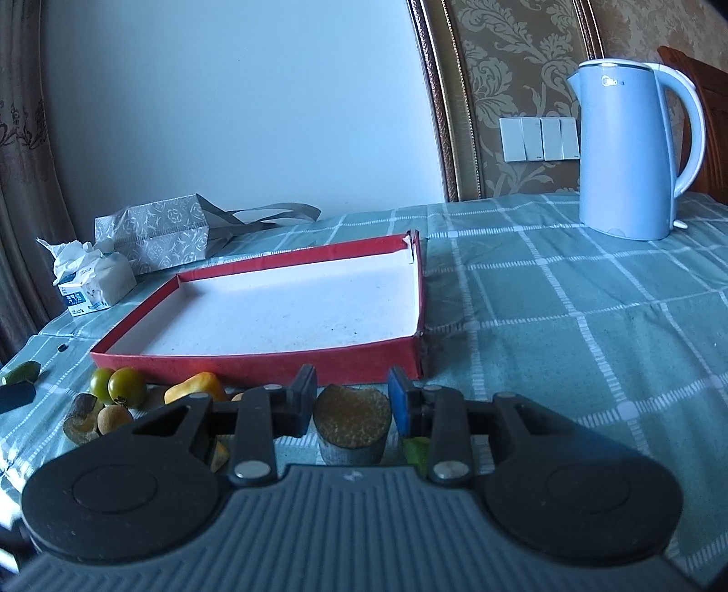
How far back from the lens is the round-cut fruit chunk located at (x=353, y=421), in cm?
11.3 centimeters
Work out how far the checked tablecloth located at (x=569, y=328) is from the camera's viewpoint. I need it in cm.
21.4 centimeters
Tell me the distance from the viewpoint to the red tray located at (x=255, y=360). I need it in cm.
21.2 centimeters
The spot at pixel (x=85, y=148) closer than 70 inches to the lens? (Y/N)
Y
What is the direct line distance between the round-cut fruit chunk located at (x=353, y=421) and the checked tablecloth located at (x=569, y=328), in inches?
7.6 inches
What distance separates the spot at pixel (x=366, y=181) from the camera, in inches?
29.0 inches
